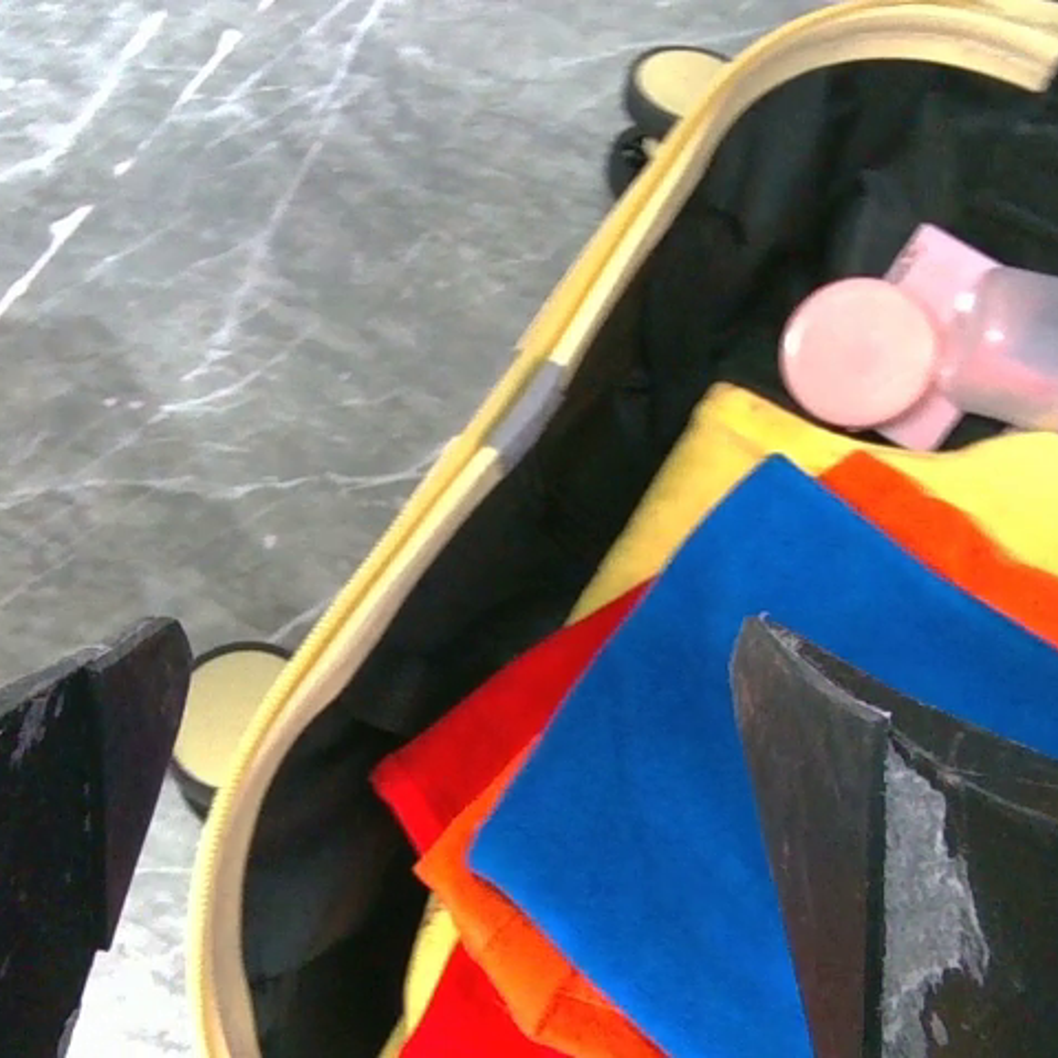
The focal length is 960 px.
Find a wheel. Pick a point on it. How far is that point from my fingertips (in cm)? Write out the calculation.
Where the fingertips would meet: at (458, 645), depth ≈ 14.9 cm
Wheel: at (234, 671), depth ≈ 31.0 cm
Forward = object depth - fingertip depth = 31.0 - 14.9 = 16.1 cm
Right of the fingertips ≈ -7.9 cm
Down from the fingertips ≈ 2.9 cm
Straight-line distance = √(forward² + right² + down²) = √(16.1² + (-7.9)² + 2.9²) = 18.2 cm
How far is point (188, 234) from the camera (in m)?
0.42
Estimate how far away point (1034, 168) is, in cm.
32.9
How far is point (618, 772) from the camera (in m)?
0.26
